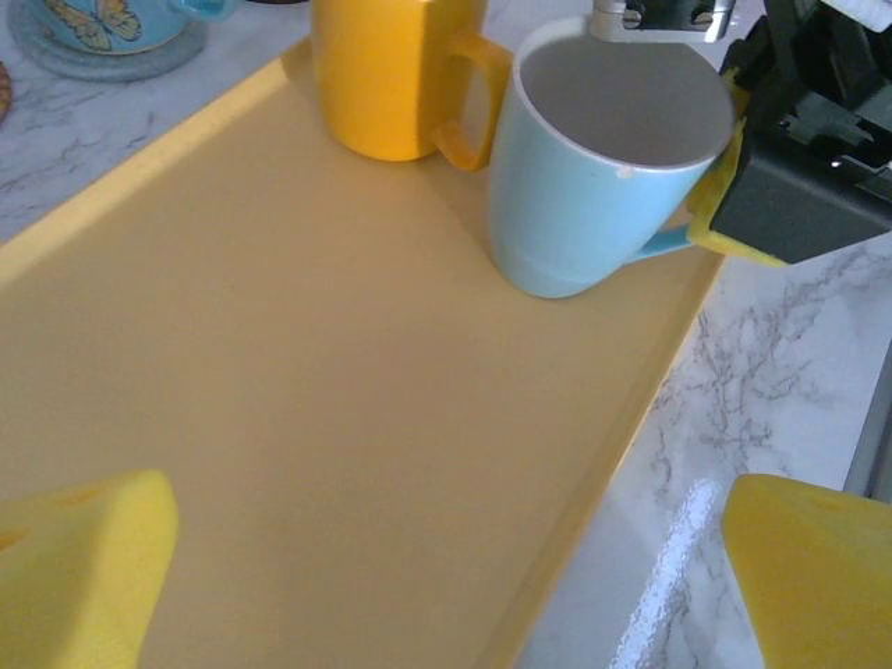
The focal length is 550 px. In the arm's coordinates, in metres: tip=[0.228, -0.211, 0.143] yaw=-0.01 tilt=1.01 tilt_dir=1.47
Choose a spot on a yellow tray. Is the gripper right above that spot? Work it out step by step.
Yellow tray: pixel (268, 314)
Going straight down, the gripper lands at: (402, 565)
Gap right in the picture ≈ -0.067 m
Gap up in the picture ≈ 0.103 m
Picture right, in the arm's axes = (cos(yaw), sin(yaw)) = (cos(-0.01), sin(-0.01)) = (1.000, -0.010)
Picture up, in the arm's axes = (-sin(yaw), cos(yaw)) = (0.010, 1.000)
Move = gap right × picture right + gap up × picture up = -0.067 × (1.000, -0.010) + 0.103 × (0.010, 1.000) = (-0.066, 0.104) m
Target = tip + move = (0.228, -0.211) + (-0.066, 0.104) = (0.162, -0.107) m
Distance to move = √((-0.066)² + 0.104²) = 0.123 m
Lined up (within 0.02 m)? 0.123 ≥ 0.02, so no
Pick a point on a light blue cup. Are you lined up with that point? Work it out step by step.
Light blue cup: pixel (611, 128)
Going straight down, the gripper lands at: (402, 565)
Gap right in the picture ≈ 0.075 m
Gap up in the picture ≈ 0.167 m
Picture right, in the arm's axes = (cos(yaw), sin(yaw)) = (cos(-0.01), sin(-0.01)) = (1.000, -0.010)
Picture up, in the arm's axes = (-sin(yaw), cos(yaw)) = (0.010, 1.000)
Move = gap right × picture right + gap up × picture up = 0.075 × (1.000, -0.010) + 0.167 × (0.010, 1.000) = (0.077, 0.166) m
Target = tip + move = (0.228, -0.211) + (0.077, 0.166) = (0.305, -0.045) m
Distance to move = √(0.077² + 0.166²) = 0.183 m
Lined up (within 0.02 m)? 0.183 ≥ 0.02, so no
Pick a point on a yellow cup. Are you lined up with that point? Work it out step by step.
Yellow cup: pixel (392, 59)
Going straight down, the gripper lands at: (402, 565)
Gap right in the picture ≈ -0.019 m
Gap up in the picture ≈ 0.194 m
Picture right, in the arm's axes = (cos(yaw), sin(yaw)) = (cos(-0.01), sin(-0.01)) = (1.000, -0.010)
Picture up, in the arm's axes = (-sin(yaw), cos(yaw)) = (0.010, 1.000)
Move = gap right × picture right + gap up × picture up = -0.019 × (1.000, -0.010) + 0.194 × (0.010, 1.000) = (-0.017, 0.194) m
Target = tip + move = (0.228, -0.211) + (-0.017, 0.194) = (0.211, -0.017) m
Distance to move = √((-0.017)² + 0.194²) = 0.195 m
Lined up (within 0.02 m)? 0.195 ≥ 0.02, so no
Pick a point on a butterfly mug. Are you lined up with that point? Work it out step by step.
Butterfly mug: pixel (94, 27)
Going straight down, the gripper lands at: (402, 565)
Gap right in the picture ≈ -0.177 m
Gap up in the picture ≈ 0.251 m
Picture right, in the arm's axes = (cos(yaw), sin(yaw)) = (cos(-0.01), sin(-0.01)) = (1.000, -0.010)
Picture up, in the arm's axes = (-sin(yaw), cos(yaw)) = (0.010, 1.000)
Move = gap right × picture right + gap up × picture up = -0.177 × (1.000, -0.010) + 0.251 × (0.010, 1.000) = (-0.174, 0.253) m
Target = tip + move = (0.228, -0.211) + (-0.174, 0.253) = (0.054, 0.042) m
Distance to move = √((-0.174)² + 0.253²) = 0.307 m
Lined up (within 0.02 m)? 0.307 ≥ 0.02, so no
